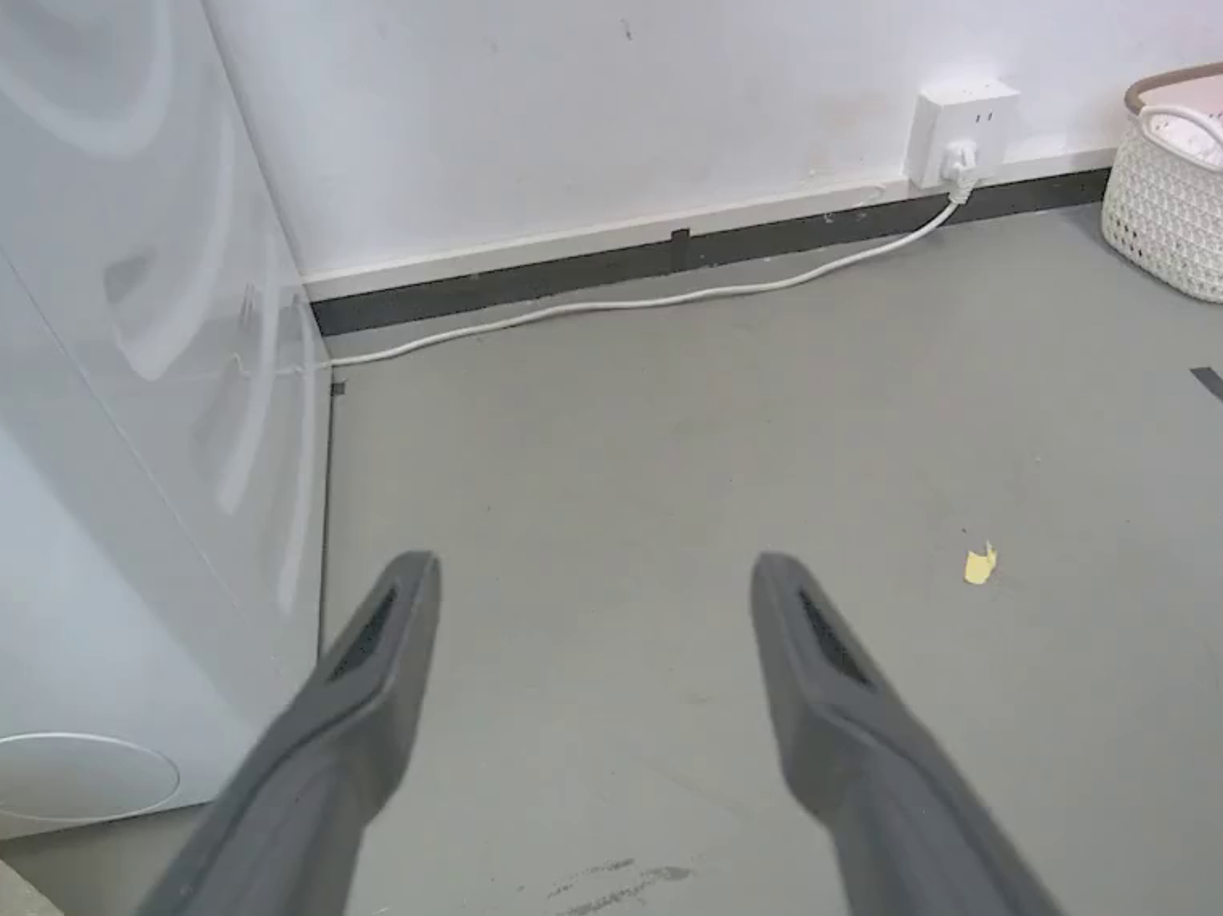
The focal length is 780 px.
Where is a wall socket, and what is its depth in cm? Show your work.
Location: (967, 109)
Endpoints: (910, 133), (1016, 133)
Size in the image = 1016 - 910 = 106 px
Real size ≈ 11.3 cm
Distance = focal length * real size / size in the image = 780 * 11.3 / 106 = 83.2 cm
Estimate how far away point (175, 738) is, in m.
0.425
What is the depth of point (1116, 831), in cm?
45.9
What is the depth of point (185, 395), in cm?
42.5
